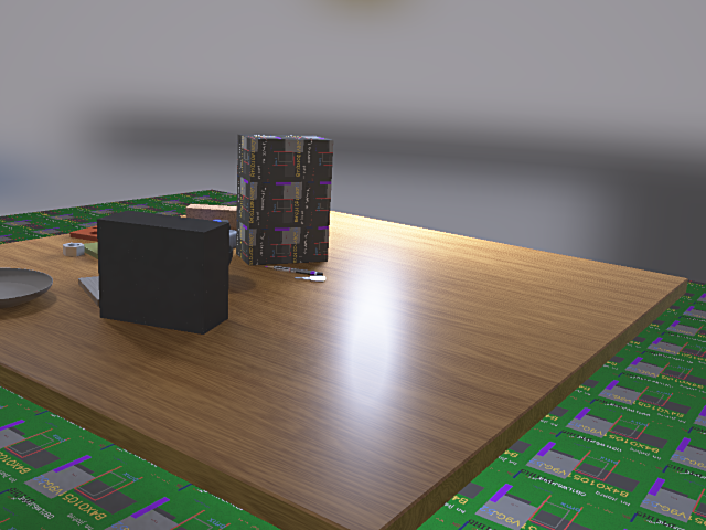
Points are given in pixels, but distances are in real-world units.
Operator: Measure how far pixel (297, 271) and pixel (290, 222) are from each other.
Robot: 0.097 m
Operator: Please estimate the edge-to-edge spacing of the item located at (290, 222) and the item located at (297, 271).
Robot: 0.024 m
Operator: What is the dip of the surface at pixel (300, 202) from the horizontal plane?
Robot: 90°
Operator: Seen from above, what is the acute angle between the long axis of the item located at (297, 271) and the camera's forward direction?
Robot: 73°
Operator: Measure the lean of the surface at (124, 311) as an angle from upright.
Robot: 0°
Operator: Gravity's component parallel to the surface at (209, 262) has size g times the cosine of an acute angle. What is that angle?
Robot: 0°
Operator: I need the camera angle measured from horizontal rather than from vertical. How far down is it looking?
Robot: 15°
